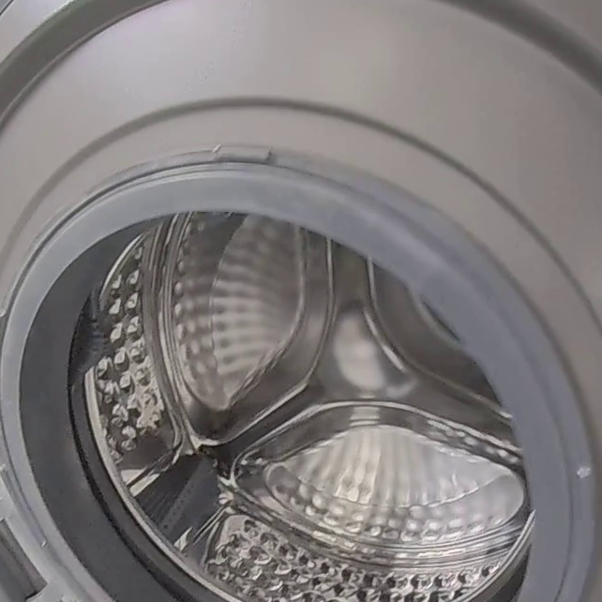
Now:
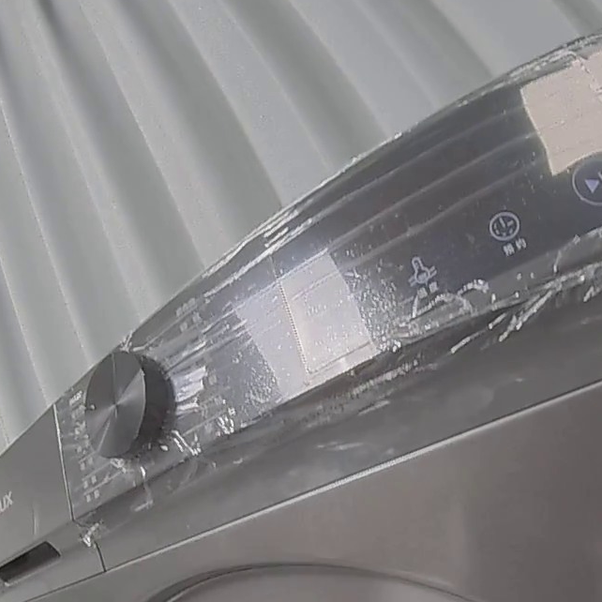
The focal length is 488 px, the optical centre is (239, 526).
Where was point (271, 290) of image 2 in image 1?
out of view
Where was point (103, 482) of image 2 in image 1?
out of view
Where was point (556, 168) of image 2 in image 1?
out of view
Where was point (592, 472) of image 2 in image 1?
out of view
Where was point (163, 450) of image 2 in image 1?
out of view
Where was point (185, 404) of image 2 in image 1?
out of view
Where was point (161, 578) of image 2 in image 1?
out of view
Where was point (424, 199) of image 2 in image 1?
out of view
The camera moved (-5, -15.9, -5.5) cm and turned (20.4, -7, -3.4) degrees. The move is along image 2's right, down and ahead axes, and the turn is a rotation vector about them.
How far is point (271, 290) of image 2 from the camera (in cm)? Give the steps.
Match in image 1: out of view, so can't triangulate
Depth ~ 20.7 cm
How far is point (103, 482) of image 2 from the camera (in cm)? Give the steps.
Match in image 1: out of view, so can't triangulate
Depth ~ 29.2 cm
